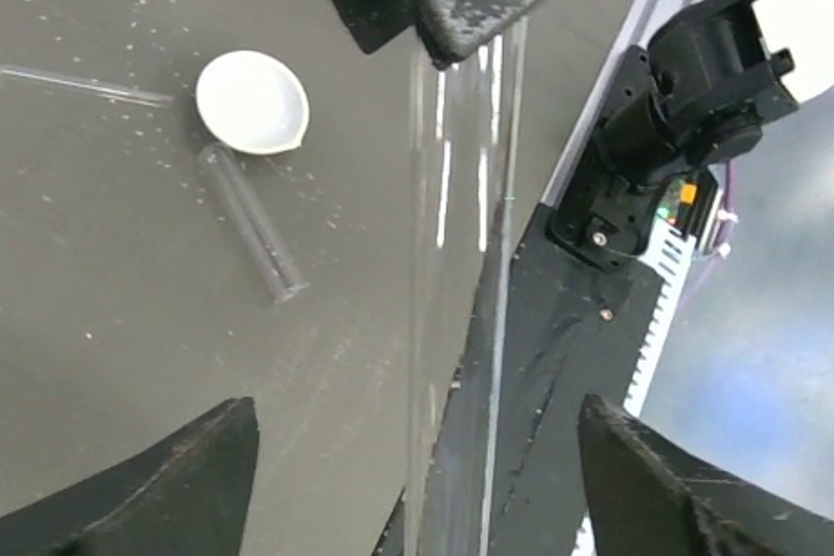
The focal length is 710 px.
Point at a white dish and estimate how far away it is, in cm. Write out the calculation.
Position in the image: (249, 98)
Edges: (196, 103), (307, 103)
Size in the image = 307 - 196 = 111 px
Real size ≈ 6.4 cm
Depth = focal length * real size / size in the image = 710 * 6.4 / 111 = 40.9 cm
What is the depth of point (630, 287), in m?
0.510
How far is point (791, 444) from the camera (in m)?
0.535
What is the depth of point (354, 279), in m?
0.433
